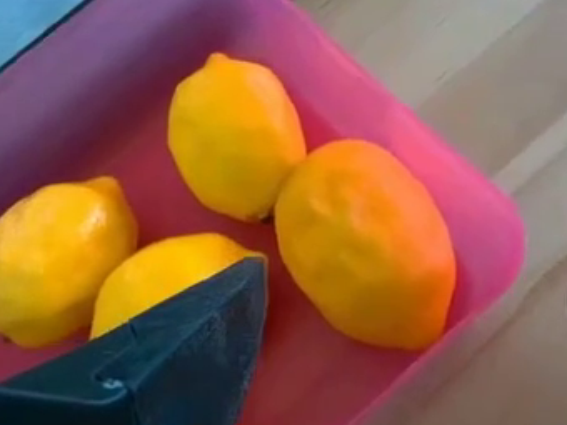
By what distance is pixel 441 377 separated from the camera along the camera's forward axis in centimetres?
19.5

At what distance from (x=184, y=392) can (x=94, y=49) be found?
19.1 cm

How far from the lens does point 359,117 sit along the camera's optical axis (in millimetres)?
208

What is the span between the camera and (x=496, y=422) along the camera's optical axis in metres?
0.183

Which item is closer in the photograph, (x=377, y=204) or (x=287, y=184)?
(x=377, y=204)

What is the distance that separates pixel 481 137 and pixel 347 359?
10.6 centimetres

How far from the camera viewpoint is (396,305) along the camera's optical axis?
16.3 cm

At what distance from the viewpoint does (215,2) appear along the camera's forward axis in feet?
0.768

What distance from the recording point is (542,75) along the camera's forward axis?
217 millimetres

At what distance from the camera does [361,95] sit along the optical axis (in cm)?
18.7

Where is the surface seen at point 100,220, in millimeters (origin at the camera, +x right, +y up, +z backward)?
(-69, -3, -220)

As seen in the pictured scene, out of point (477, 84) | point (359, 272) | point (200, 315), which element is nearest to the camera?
point (200, 315)

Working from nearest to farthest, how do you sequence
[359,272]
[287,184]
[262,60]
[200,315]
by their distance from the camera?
[200,315] → [359,272] → [287,184] → [262,60]

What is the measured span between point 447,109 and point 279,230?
0.320 feet

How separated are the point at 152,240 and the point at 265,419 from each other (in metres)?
0.091

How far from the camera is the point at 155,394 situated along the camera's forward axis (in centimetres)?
7.0

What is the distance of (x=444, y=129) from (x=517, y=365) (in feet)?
0.330

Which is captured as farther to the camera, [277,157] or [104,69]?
[104,69]

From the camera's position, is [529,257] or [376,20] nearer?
[529,257]

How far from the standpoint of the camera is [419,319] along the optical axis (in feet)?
0.543

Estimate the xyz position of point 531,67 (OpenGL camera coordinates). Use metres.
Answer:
(0.107, 0.063, -0.220)

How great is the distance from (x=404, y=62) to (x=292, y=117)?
7.3 cm

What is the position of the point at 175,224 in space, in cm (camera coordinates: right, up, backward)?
(-4.6, -0.5, -24.7)
